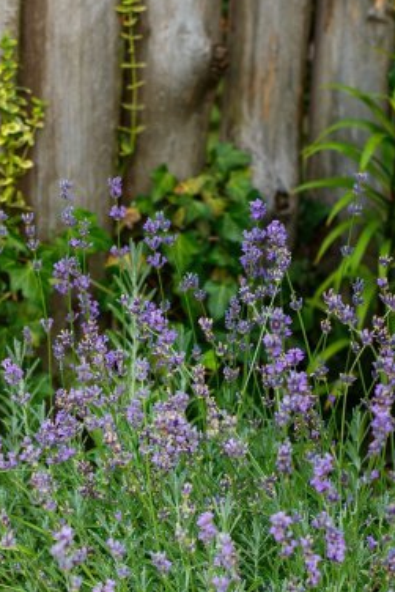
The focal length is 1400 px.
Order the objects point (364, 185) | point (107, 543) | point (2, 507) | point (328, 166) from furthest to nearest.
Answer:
point (328, 166) > point (364, 185) > point (2, 507) > point (107, 543)

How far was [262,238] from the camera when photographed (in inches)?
120

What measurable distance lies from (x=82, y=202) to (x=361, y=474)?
1126 mm

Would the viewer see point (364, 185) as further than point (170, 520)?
Yes

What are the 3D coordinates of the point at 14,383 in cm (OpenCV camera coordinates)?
(-34, 16, 258)

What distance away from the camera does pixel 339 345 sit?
3.10m

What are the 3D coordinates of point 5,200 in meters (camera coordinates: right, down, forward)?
(-0.45, -0.22, 3.28)

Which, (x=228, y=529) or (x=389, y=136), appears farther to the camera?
(x=389, y=136)

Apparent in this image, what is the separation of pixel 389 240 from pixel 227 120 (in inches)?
20.2

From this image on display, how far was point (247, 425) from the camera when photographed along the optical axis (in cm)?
266

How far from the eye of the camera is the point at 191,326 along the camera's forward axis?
3.05 meters

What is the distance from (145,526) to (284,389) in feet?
1.30

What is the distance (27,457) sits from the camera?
235 centimetres

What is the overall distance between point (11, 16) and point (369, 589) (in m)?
1.66

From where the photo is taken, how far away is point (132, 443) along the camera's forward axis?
2487 millimetres

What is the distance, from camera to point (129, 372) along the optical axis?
267 cm

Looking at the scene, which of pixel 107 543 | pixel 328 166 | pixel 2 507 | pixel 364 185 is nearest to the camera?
pixel 107 543

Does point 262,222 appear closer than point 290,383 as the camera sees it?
No

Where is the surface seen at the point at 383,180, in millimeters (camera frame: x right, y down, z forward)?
(454, -282, 3493)

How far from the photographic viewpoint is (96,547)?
2.43m

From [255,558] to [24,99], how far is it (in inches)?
54.8

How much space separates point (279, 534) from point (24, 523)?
0.58 meters

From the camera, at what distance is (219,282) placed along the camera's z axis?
134 inches
